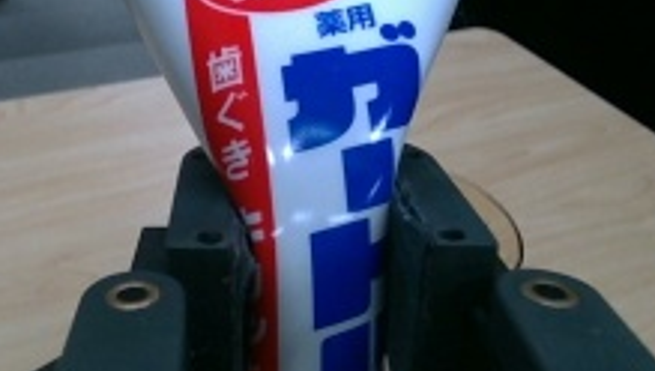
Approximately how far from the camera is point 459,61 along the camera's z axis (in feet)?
2.087

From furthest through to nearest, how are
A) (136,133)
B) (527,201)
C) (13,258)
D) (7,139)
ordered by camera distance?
(527,201), (136,133), (7,139), (13,258)

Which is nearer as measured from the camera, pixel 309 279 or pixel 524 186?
pixel 309 279

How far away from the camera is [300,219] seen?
84mm

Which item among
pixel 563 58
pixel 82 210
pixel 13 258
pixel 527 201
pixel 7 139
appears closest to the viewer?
pixel 13 258

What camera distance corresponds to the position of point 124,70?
1557 mm

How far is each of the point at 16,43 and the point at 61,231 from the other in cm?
141.0

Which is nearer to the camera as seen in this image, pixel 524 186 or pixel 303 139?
pixel 303 139

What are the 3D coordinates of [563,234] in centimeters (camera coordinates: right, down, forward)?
(15.6, 3.2, 46.3)

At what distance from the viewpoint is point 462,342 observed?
0.083m

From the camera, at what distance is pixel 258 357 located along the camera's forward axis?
0.089 meters

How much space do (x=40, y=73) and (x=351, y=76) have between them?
158.0cm

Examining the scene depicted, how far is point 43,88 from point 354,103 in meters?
1.520

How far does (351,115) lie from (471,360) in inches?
1.31

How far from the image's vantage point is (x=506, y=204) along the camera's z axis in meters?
0.476

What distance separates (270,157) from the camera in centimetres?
8.2

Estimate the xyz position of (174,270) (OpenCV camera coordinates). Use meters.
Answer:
(-0.018, 0.010, 0.074)

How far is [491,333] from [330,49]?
0.038 meters

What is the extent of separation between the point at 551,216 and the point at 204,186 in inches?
16.70

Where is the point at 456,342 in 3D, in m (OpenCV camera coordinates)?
(0.015, 0.019, 0.083)

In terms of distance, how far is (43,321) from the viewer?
0.317 m

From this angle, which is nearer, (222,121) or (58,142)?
(222,121)

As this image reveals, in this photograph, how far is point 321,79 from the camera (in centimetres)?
8.1
